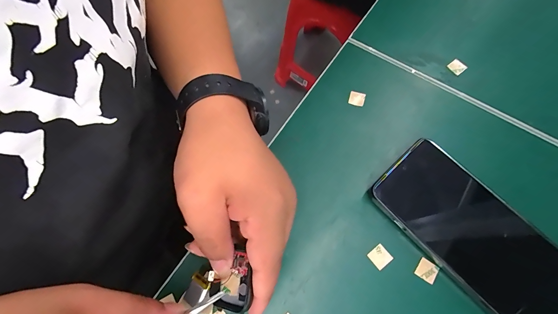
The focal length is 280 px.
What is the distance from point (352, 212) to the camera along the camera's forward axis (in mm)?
248

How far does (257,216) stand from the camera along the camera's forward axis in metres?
0.17

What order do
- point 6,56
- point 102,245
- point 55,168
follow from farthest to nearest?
1. point 102,245
2. point 55,168
3. point 6,56

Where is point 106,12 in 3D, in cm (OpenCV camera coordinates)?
(-10.4, -8.7, 17.0)

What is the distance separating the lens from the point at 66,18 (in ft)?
0.49

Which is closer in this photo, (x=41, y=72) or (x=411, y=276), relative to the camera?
(x=41, y=72)

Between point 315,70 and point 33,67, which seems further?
point 315,70

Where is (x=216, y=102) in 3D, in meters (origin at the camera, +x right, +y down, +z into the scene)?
(-0.045, -0.039, 0.203)

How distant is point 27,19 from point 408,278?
29.4 centimetres

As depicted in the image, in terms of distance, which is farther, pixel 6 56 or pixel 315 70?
pixel 315 70

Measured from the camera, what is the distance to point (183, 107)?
215mm

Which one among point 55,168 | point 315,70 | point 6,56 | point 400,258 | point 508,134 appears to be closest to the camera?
point 6,56

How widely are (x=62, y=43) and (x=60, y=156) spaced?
68 millimetres

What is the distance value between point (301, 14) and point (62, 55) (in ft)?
2.56

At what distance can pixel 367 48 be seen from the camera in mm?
309

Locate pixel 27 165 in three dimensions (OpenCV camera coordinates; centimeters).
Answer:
(-14.8, 0.5, 16.6)

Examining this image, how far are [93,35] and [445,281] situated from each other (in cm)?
30.1

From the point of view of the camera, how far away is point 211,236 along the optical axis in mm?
182

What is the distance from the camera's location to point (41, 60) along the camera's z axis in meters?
0.15

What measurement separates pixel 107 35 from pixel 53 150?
77 millimetres

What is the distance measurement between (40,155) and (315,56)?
1.17 meters

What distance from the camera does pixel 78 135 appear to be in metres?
0.18

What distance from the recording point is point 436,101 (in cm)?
28.3
